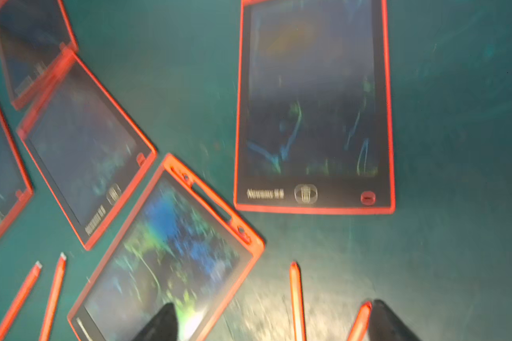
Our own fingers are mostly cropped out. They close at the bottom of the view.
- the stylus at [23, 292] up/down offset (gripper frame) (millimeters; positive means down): 199
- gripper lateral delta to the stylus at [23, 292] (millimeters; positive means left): 326
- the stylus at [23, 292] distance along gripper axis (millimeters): 182
